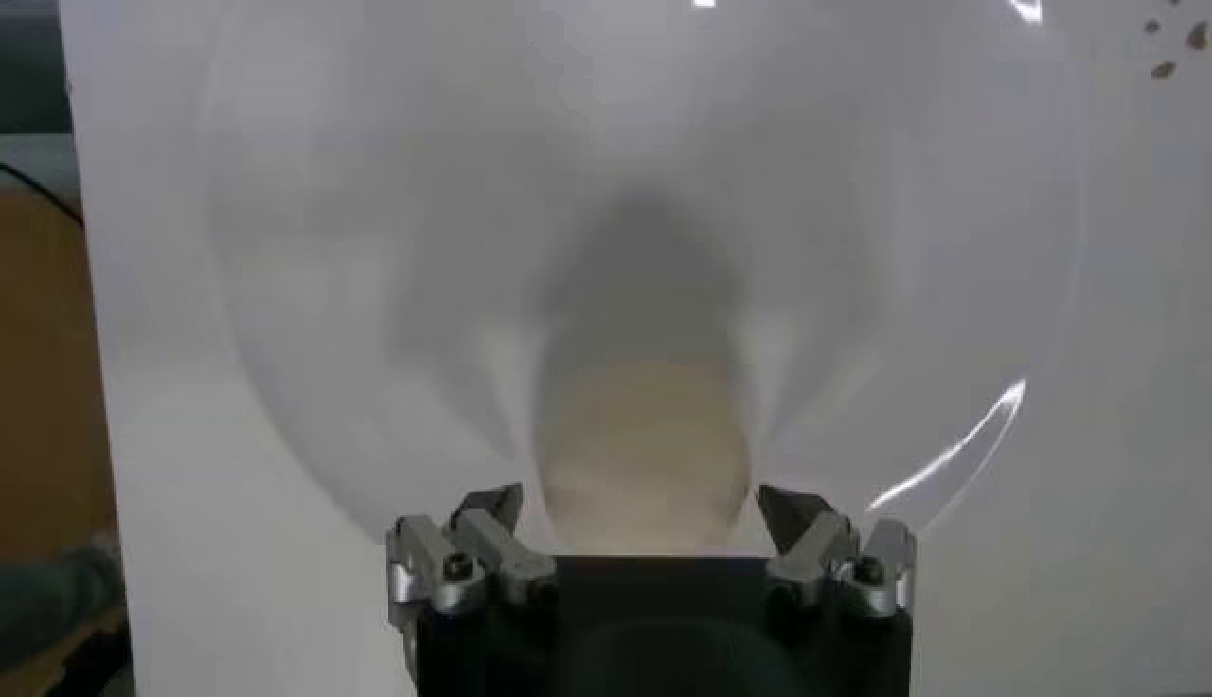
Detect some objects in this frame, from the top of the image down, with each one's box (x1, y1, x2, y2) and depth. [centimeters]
1. white plate: [64, 0, 1212, 695]; 25.2 cm
2. beige egg: [538, 362, 750, 553]; 24.6 cm

